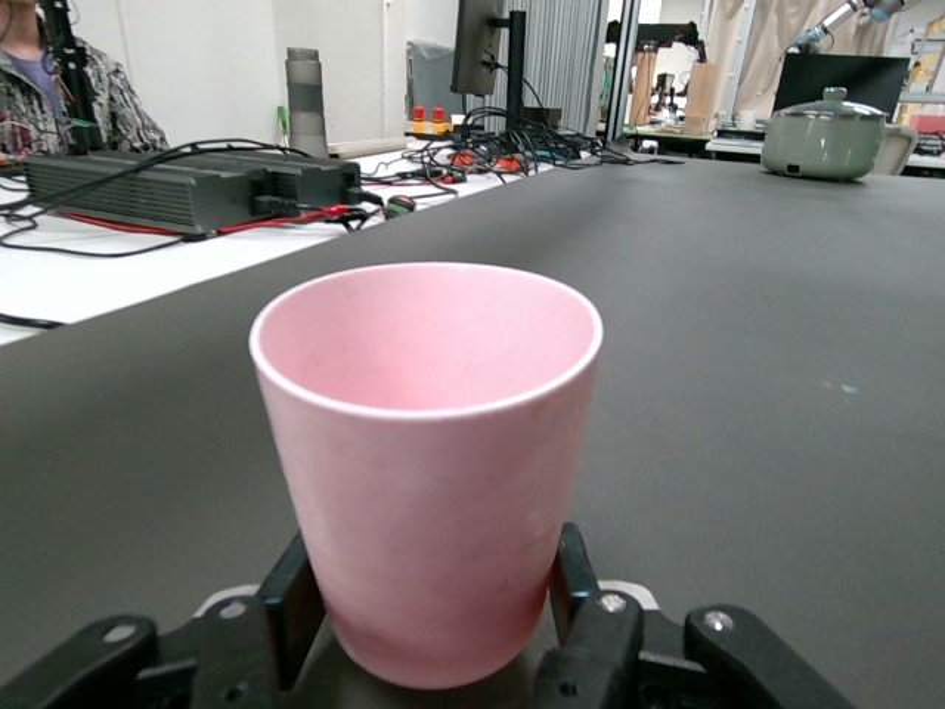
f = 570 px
Thinking about the pot at 829,139, would the pink cup need to go farther away from the camera or closer to the camera to end up in the same spot? Format: JSON -> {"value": "farther"}
is the pink cup less than 10 centimeters across
Format: JSON -> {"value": true}
From the pot at 829,139, is the pink cup down or up in the frame? Format: JSON -> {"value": "down"}
Picture the camera frozen in place: which way must the pot at 829,139 move to reach the horizontal centre of the image? Format: JSON -> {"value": "left"}
